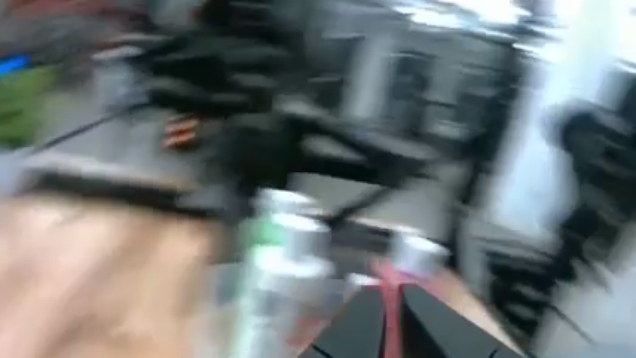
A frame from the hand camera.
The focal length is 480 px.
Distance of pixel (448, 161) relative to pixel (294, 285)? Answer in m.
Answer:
~0.600 m
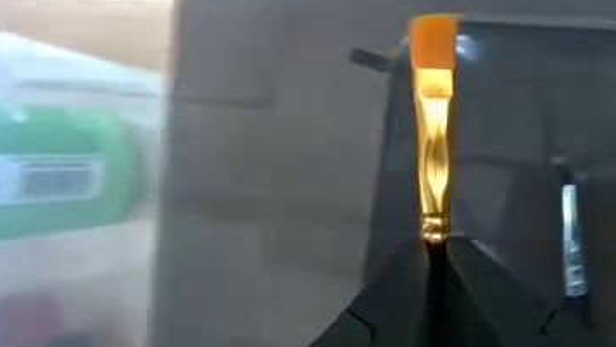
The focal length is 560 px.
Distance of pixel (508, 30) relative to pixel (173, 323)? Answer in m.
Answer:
~0.178 m
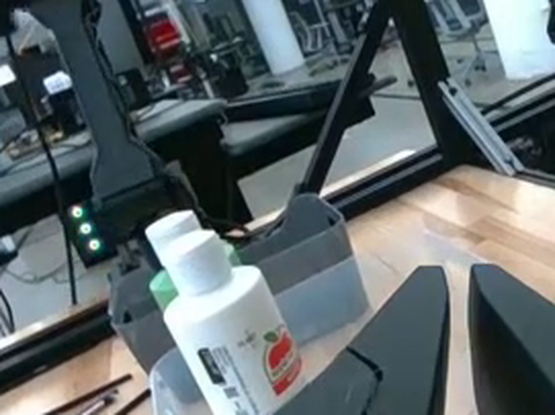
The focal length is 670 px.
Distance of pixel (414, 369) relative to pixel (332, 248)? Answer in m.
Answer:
~0.467 m
